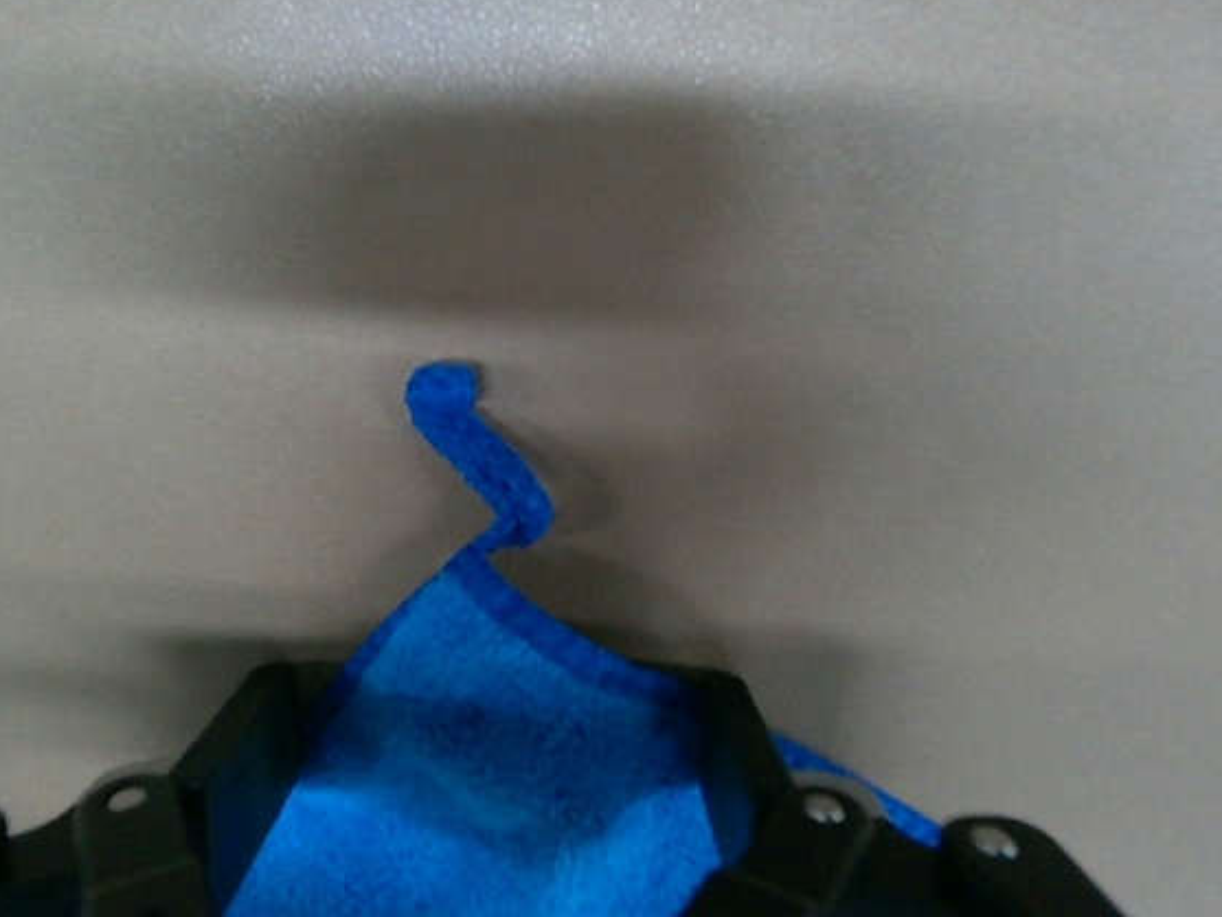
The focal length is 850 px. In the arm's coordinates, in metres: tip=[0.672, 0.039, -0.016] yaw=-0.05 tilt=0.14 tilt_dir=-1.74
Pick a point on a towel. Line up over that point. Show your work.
Towel: at (499, 768)
Where the gripper would land: (504, 702)
Offset right in the image: about 0.002 m
Offset up in the image: about 0.008 m, after correcting for the viewing angle (in raw pixels, the point is below the landing spot)
Image right, in the arm's axes = (cos(yaw), sin(yaw)) = (cos(-0.05), sin(-0.05)) = (0.999, -0.050)
Image up, in the arm's axes = (-sin(yaw), cos(yaw)) = (0.050, 0.999)
Move = offset right * image right + offset up * image up = 0.002 * (0.999, -0.050) + 0.008 * (0.050, 0.999) = (0.002, 0.008) m
Goal = tip + move = (0.672, 0.039) + (0.002, 0.008) = (0.674, 0.047) m
Length of the move = sqrt(0.002^2 + 0.008^2) = 0.008 m
Lined up already (within 0.02 m)? 0.008 < 0.02, so yes
